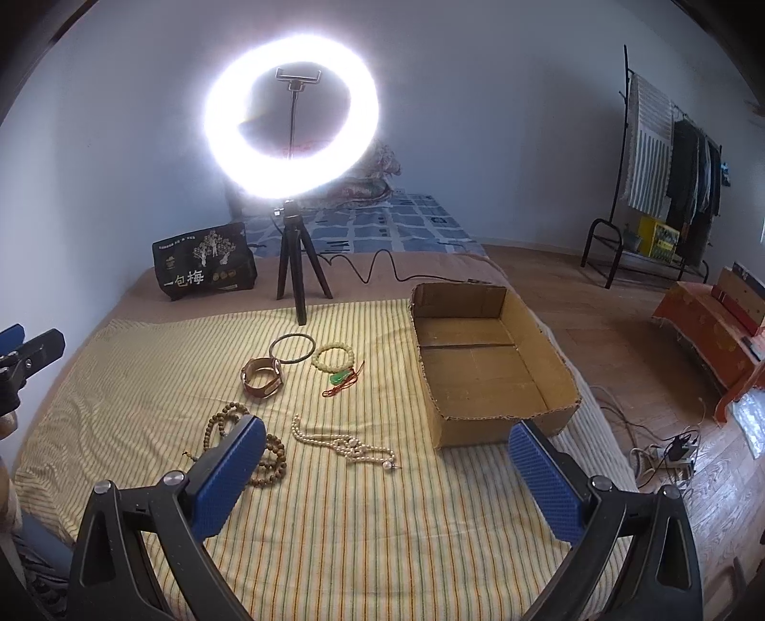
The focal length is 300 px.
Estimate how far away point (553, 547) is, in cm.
18.7
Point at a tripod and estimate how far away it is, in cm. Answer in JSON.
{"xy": [293, 233], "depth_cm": 43.9}
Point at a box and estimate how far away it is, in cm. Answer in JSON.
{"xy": [492, 371], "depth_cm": 37.7}
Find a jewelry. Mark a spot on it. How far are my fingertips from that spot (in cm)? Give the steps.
Where the fingertips would meet: at (387, 413), depth ≈ 12.9 cm
Jewelry: at (330, 346), depth ≈ 42.1 cm
Ahead = object depth - fingertip depth = 42.1 - 12.9 = 29.2 cm
Right of the fingertips ≈ -7.9 cm
Down from the fingertips ≈ -1.6 cm
Total distance = √(ahead² + right² + down²) = √(29.2² + (-7.9)² + (-1.6)²) = 30.3 cm
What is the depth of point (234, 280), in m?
0.551
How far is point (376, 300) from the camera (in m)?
0.523
